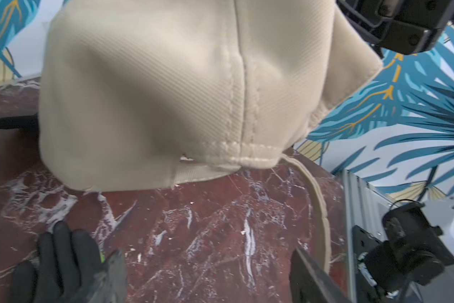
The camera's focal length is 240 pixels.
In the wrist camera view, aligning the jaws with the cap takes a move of 0.0cm left and 6.8cm up.
